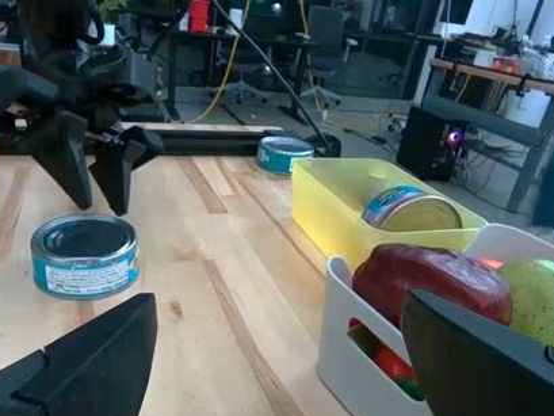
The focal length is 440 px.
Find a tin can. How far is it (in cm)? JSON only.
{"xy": [404, 210], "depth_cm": 38.1}
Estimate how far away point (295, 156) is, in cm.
64.3
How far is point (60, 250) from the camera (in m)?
0.341
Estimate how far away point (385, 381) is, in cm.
23.1
